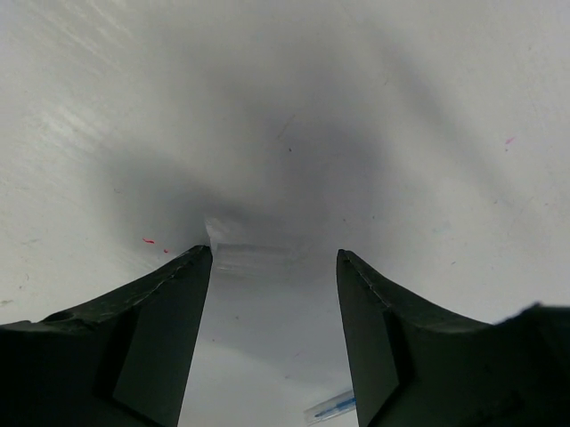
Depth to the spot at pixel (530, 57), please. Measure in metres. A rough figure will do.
approx. 0.13 m
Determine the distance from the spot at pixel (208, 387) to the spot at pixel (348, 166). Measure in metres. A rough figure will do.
approx. 0.15 m
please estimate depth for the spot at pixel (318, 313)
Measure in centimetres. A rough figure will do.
approx. 18 cm
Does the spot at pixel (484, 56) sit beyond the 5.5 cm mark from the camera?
yes
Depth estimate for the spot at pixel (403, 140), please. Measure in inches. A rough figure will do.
approx. 6 in
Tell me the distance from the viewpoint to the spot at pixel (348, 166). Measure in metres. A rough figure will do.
approx. 0.14 m
